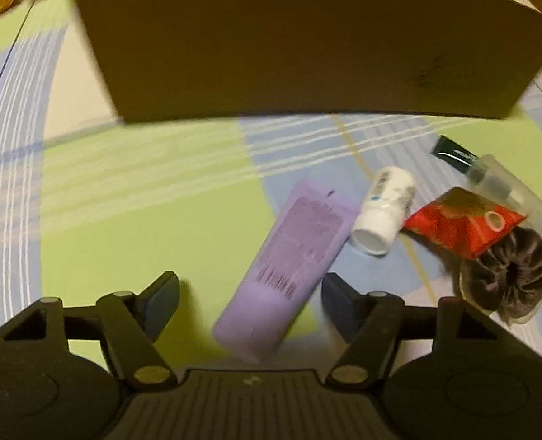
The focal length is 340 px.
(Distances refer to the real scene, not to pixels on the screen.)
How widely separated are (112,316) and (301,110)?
0.196 m

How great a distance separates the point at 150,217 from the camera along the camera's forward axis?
191mm

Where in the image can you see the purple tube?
(285, 266)

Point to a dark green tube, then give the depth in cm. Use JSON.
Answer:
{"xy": [453, 151], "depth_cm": 22.3}

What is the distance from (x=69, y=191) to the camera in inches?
7.63

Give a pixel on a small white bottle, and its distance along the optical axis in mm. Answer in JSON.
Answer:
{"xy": [383, 210], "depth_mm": 174}

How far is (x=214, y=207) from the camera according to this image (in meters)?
0.197

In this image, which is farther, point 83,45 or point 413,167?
point 83,45

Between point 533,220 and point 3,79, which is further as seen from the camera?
point 3,79

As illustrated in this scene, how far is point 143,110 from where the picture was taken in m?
0.212

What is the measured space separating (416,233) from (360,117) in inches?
3.80

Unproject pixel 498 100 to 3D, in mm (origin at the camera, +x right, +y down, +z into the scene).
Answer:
(197, -98, 227)

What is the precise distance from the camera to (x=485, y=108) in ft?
0.779

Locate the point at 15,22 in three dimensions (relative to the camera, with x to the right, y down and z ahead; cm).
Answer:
(-31.9, -24.3, 27.6)

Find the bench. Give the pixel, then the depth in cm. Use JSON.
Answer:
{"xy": [100, 180], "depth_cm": 19.9}

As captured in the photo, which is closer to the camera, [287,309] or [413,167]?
[287,309]

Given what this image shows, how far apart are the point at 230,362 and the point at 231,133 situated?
14.6 cm

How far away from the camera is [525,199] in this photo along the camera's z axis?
6.47 inches

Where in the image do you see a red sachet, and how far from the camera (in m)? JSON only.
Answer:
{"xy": [462, 226], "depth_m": 0.153}

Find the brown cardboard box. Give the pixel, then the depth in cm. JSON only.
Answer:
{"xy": [303, 45], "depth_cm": 17.6}

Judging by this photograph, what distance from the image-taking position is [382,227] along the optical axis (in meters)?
0.171

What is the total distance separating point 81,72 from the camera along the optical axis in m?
0.241

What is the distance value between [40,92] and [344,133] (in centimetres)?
25.8
